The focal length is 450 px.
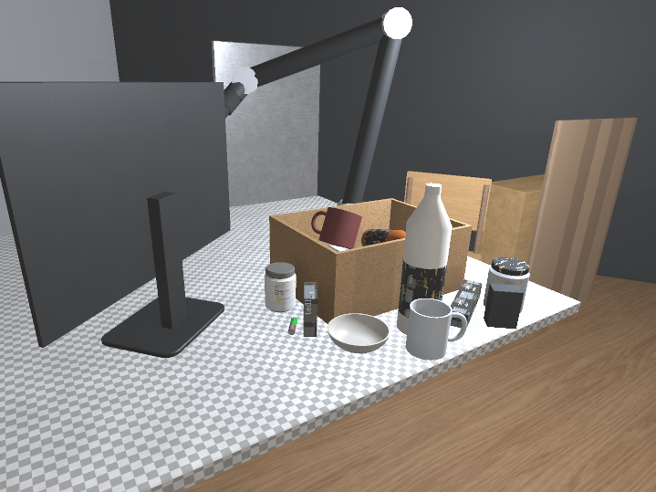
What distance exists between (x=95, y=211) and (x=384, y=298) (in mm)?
603

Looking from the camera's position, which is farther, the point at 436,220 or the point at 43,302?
the point at 436,220

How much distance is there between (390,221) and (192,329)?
0.676 meters

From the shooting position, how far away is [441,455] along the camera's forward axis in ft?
5.482

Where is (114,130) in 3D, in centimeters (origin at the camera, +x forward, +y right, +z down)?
(73.7, -34.5, -18.5)

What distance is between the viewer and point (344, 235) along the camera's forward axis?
111.8cm

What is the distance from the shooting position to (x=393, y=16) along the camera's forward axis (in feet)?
4.012

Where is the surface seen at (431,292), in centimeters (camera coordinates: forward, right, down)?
(90.3, 20.5, 9.3)

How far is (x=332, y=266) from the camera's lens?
923 millimetres

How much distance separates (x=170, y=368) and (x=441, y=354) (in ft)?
1.650

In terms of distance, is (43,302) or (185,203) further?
(185,203)

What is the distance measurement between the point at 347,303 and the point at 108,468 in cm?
52.0

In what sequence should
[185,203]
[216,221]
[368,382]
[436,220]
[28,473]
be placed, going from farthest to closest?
[216,221]
[185,203]
[436,220]
[368,382]
[28,473]

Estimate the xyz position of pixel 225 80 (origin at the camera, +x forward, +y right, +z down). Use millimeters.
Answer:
(2514, -561, -906)

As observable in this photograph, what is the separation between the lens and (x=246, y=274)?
1212 mm

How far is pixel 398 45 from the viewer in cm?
126.7

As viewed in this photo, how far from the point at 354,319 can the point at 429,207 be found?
277mm

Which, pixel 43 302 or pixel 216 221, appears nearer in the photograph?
pixel 43 302

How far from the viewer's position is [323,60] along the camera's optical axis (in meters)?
1.333

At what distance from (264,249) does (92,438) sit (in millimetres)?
797

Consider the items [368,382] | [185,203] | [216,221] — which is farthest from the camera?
[216,221]

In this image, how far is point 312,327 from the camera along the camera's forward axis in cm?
92.1

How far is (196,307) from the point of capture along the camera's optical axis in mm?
1011
